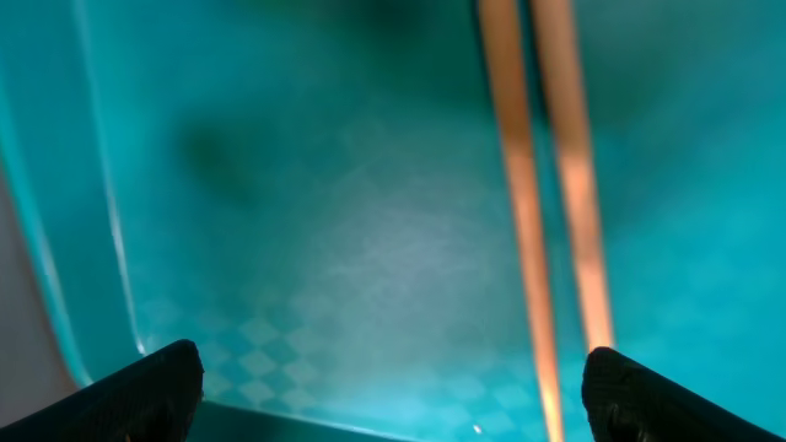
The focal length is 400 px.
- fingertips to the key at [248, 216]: Not in this picture.
